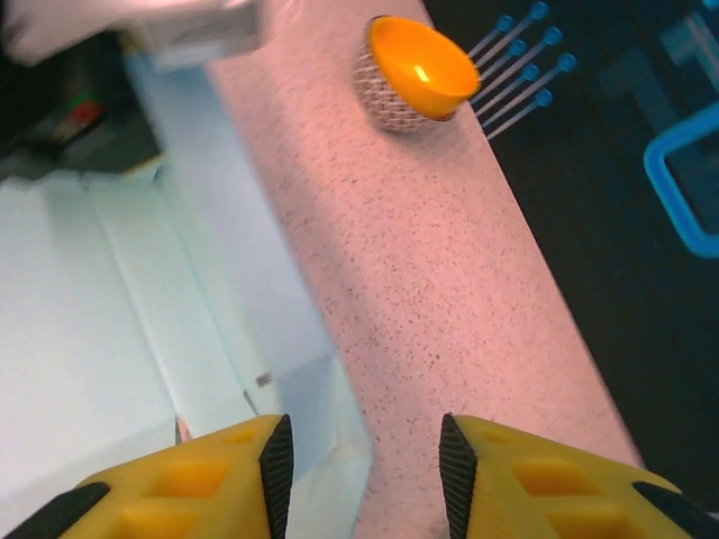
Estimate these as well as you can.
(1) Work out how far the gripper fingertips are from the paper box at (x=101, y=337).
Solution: 19.5 centimetres
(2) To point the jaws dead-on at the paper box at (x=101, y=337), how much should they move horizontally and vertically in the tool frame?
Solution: 13.9 centimetres to the left and 6.0 centimetres down
